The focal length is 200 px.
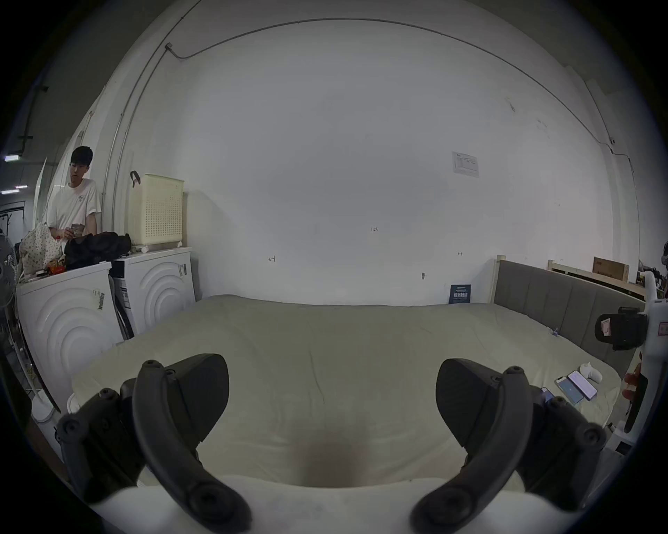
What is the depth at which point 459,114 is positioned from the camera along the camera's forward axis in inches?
38.78

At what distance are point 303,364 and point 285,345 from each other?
13.7cm

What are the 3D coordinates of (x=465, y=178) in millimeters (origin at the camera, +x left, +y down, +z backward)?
(-899, -613, -1077)

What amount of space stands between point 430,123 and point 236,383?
172.8 cm

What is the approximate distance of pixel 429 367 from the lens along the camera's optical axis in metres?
0.549

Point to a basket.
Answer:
[159,213]

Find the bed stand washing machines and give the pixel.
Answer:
(68, 324)

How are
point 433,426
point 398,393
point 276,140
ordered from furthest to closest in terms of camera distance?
point 276,140, point 398,393, point 433,426

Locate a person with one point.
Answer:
[74, 203]

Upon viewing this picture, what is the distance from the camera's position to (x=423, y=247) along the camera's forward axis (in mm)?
1168

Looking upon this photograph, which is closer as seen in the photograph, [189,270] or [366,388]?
[366,388]

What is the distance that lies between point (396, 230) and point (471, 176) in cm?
71.6

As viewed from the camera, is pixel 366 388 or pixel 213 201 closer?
pixel 366 388

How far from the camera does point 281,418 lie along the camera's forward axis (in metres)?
0.366

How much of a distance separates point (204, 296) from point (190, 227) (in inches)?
21.14

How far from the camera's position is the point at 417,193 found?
3.663 feet

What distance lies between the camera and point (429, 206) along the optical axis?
1.126 metres

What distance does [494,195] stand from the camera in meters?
1.075

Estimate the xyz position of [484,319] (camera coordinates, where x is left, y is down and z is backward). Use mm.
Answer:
(-816, 282, -852)

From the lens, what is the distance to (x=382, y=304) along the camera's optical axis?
48.26 inches
